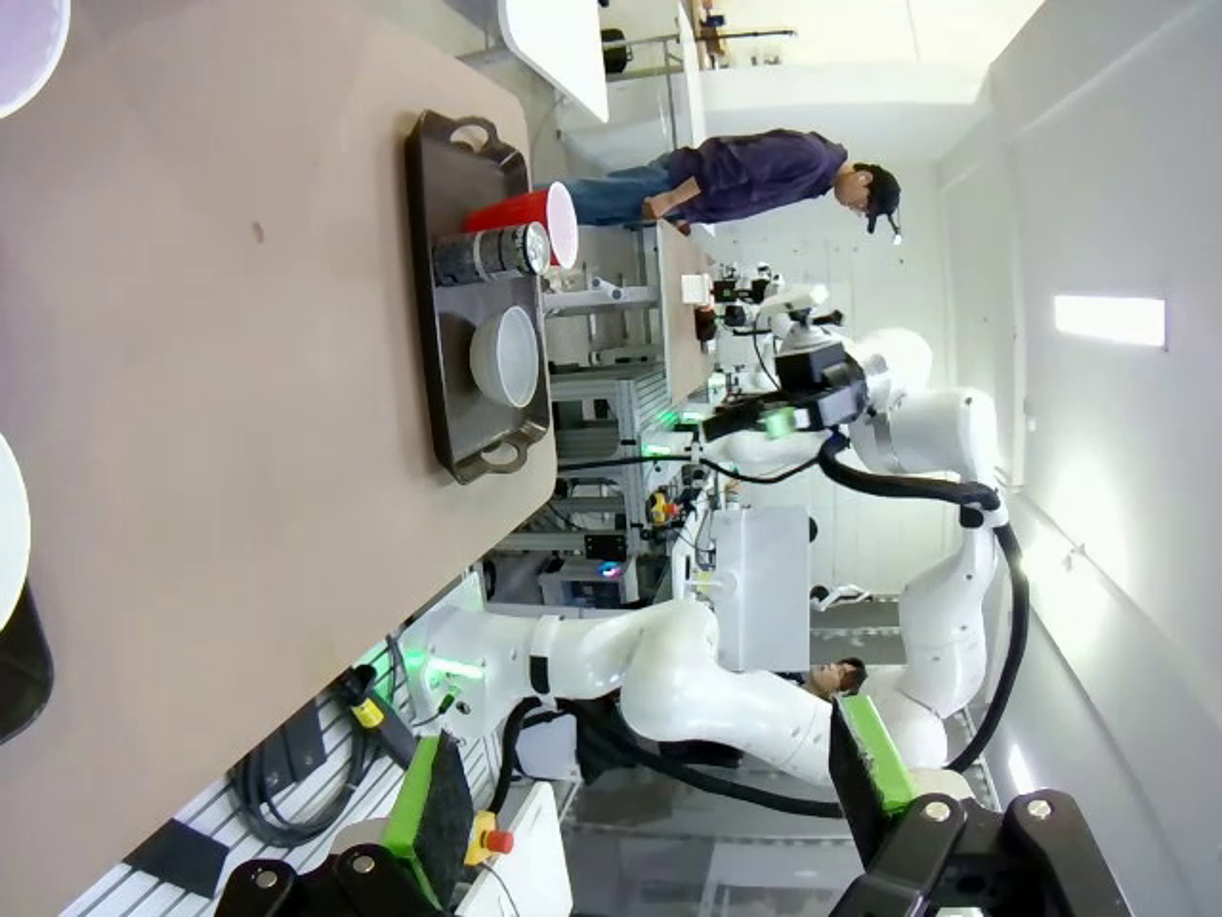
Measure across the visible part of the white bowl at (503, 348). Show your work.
Actual size ≈ 10.7 cm
Edges: (504, 312), (504, 404)
Apparent size = 404 − 312 = 92 px
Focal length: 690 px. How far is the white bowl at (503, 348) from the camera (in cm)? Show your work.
Distance = focal length × actual size ÷ apparent size = 690 × 10.7 ÷ 92 = 80.2 cm
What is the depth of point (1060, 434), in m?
2.860
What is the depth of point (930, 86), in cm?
324.5
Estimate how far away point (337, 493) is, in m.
0.536
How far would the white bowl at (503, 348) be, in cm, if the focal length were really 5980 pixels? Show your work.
Distance = focal length × actual size ÷ apparent size = 5980 × 10.7 ÷ 92 = 695.5 cm
